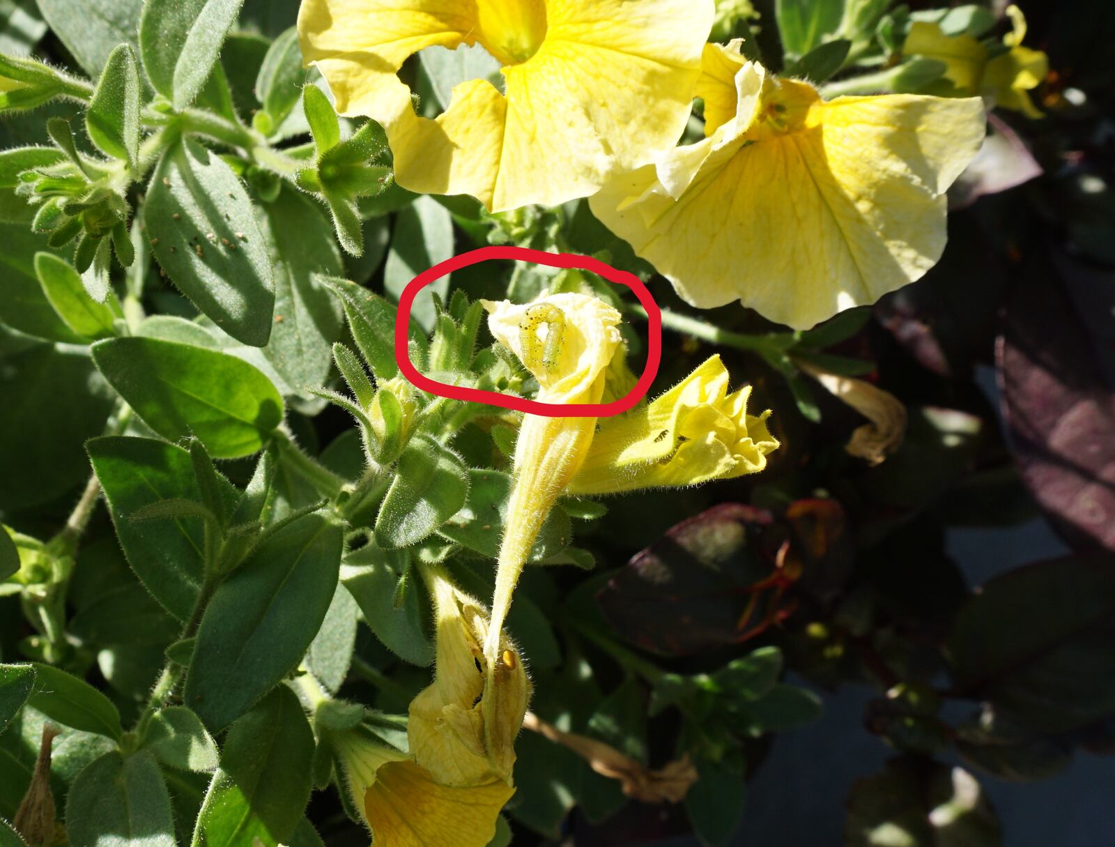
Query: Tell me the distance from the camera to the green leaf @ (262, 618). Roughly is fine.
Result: 10 inches.
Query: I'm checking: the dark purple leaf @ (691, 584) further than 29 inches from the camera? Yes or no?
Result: No.
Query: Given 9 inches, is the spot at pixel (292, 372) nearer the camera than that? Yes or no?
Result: No.
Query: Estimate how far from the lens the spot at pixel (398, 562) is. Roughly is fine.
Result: 11 inches.
